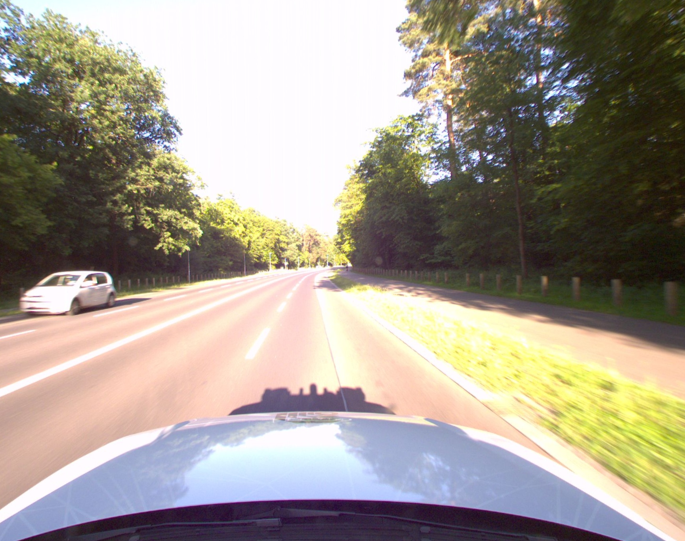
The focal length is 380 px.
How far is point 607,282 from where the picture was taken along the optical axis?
15.9m

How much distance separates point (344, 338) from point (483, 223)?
56.7 ft

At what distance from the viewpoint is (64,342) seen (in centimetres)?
745

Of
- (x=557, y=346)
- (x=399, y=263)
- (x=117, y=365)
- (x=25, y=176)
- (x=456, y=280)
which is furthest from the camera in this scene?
(x=399, y=263)

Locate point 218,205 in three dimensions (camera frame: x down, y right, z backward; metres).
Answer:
(-12.87, -25.21, -74.52)

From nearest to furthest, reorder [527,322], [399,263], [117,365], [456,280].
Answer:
[117,365] → [527,322] → [456,280] → [399,263]

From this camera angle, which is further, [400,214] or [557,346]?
[400,214]

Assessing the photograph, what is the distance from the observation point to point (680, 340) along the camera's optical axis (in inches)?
285

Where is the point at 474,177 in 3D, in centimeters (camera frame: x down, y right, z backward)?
(-507, 712, -2202)

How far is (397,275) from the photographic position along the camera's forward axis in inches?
1448

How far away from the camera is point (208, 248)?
5672 centimetres

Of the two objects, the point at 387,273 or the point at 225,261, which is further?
the point at 225,261

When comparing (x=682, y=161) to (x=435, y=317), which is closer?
(x=435, y=317)

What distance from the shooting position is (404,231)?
112ft

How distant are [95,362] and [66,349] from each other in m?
1.58

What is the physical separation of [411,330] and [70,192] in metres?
24.7

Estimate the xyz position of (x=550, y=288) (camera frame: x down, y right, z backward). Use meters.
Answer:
(0.65, 7.65, -15.30)

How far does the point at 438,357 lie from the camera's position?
6.57 meters

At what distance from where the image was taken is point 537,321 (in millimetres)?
9590

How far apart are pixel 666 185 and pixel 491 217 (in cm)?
728

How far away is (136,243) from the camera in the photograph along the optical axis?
30.7 meters

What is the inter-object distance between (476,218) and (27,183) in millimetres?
22994

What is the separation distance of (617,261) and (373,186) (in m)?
24.6
